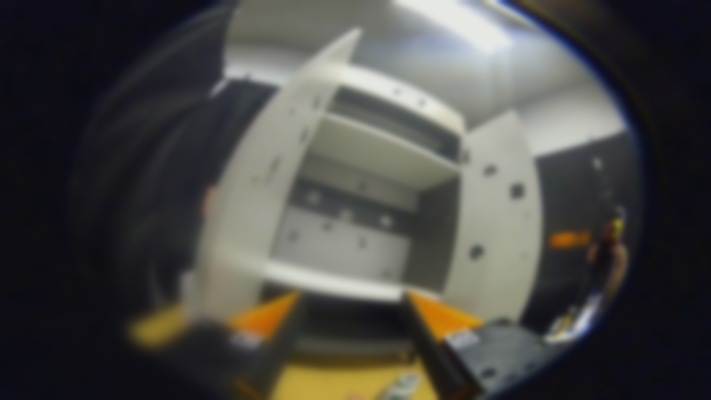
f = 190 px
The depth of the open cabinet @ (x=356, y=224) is 681 millimetres.
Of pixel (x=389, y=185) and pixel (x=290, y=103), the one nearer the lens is pixel (x=290, y=103).
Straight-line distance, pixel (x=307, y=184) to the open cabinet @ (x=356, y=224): 237 millimetres.
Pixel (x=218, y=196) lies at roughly 112 millimetres from the camera.
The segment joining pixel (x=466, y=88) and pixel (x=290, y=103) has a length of 1924 millimetres.
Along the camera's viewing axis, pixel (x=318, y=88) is 263 millimetres out.
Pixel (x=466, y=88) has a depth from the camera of 1283 millimetres.
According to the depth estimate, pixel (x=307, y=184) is 661 millimetres from the camera.
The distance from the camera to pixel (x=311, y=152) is 686 millimetres.
